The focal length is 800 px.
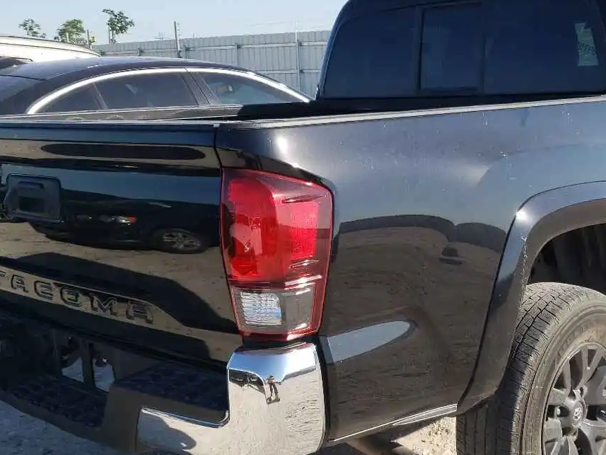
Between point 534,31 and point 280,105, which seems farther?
point 280,105

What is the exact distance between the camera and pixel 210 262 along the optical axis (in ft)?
6.67

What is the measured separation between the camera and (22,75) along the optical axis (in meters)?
5.10

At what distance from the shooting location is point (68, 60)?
5533mm

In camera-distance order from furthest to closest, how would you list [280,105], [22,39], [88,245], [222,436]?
1. [22,39]
2. [280,105]
3. [88,245]
4. [222,436]

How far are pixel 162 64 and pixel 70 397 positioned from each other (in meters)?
3.47

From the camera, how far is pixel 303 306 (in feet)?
6.42

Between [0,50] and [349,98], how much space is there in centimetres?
438

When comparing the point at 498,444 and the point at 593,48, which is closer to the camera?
the point at 498,444

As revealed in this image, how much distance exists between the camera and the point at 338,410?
2.06 meters

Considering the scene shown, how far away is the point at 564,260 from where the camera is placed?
3173mm

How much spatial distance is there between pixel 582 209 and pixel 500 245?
464 mm

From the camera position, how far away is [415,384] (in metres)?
2.21

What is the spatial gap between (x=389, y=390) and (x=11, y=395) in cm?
123

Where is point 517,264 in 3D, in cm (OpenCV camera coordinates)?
(65, 11, 238)

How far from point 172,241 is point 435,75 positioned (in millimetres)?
1989

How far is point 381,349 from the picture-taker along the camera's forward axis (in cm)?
211

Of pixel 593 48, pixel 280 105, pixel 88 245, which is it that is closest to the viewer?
pixel 88 245

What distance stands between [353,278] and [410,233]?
0.72 ft

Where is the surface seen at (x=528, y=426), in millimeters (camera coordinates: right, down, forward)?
(706, 623, 2447)

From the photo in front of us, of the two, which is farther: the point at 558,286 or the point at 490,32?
the point at 490,32

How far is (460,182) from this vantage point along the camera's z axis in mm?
2246

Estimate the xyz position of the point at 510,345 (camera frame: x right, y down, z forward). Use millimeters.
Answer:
(636, 363, 2409)
